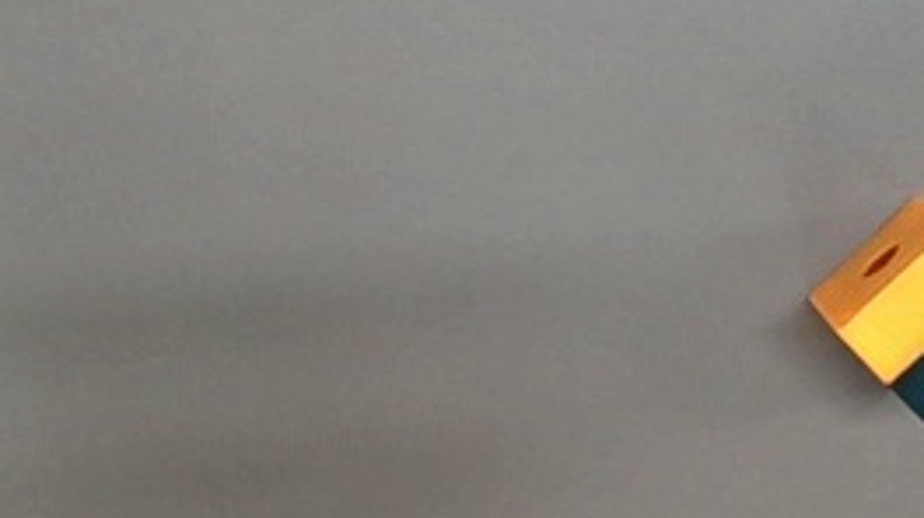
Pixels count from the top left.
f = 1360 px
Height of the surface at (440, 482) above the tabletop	0.0 centimetres
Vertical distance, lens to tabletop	64.0 centimetres
